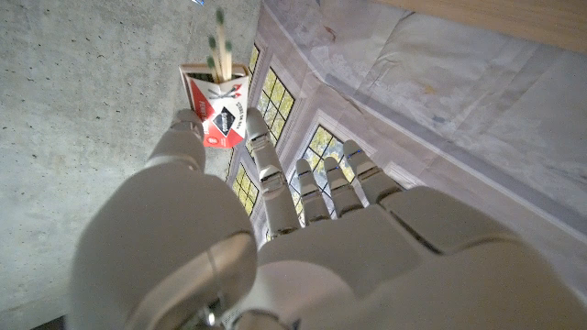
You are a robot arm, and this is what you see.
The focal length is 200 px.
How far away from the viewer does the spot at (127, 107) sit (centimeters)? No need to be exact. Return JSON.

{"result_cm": 68}

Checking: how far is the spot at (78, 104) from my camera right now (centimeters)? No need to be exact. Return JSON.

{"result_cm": 59}

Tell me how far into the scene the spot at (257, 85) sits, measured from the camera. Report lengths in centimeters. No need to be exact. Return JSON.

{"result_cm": 74}

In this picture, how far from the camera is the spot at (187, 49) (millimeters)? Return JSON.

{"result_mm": 713}

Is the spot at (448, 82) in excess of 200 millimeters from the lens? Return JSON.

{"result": true}

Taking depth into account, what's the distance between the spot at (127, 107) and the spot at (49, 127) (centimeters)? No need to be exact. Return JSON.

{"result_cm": 19}

